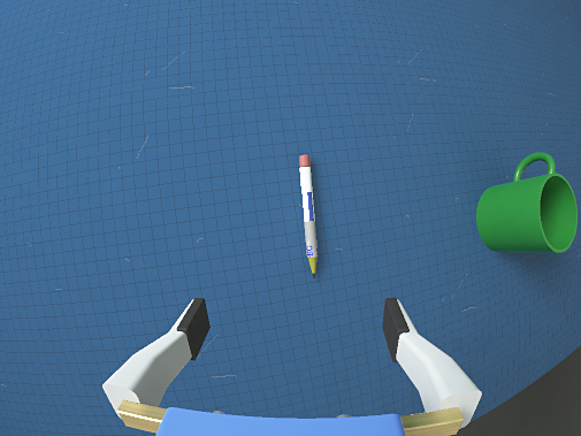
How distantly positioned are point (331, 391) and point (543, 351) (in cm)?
34.0

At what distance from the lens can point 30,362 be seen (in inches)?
9.34

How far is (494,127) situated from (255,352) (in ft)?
1.273

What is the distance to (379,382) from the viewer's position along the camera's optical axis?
301 millimetres

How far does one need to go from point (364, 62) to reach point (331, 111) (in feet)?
0.245

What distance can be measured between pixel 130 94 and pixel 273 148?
0.501 feet

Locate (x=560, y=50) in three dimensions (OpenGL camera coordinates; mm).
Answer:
(519, 324, -408)

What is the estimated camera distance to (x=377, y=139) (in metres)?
0.316

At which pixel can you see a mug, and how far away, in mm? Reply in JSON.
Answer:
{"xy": [520, 214], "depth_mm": 265}

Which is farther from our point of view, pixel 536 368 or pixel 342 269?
pixel 536 368

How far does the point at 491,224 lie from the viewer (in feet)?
1.014

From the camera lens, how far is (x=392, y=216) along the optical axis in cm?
31.4

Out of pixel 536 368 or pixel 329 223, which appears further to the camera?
pixel 536 368

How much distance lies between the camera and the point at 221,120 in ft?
0.948

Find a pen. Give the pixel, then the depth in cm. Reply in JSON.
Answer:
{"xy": [308, 212], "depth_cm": 28.8}

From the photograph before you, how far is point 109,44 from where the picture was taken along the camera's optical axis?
27.1cm

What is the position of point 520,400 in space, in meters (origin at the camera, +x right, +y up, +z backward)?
(1.183, -0.990, -1.208)

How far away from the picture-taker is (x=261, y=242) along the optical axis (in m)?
0.289
